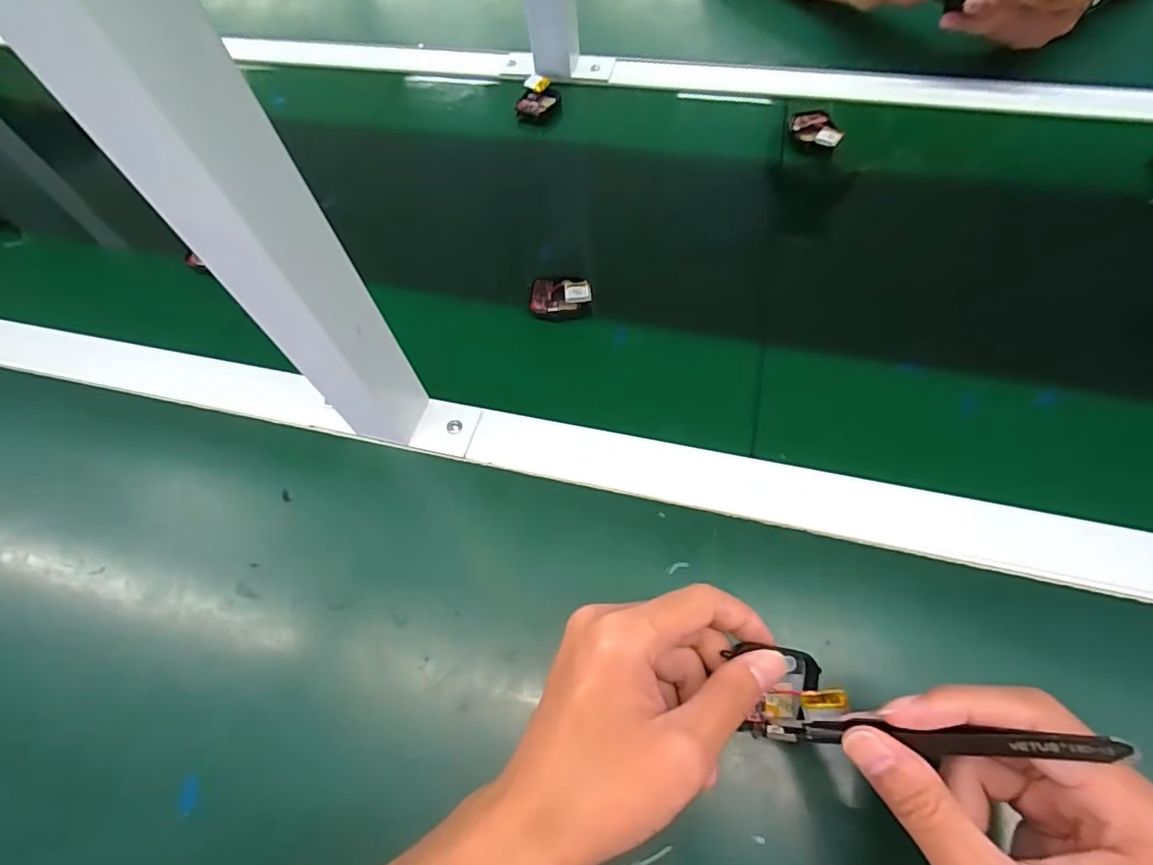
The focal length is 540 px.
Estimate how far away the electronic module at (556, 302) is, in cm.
41.6
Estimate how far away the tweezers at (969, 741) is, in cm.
20.6
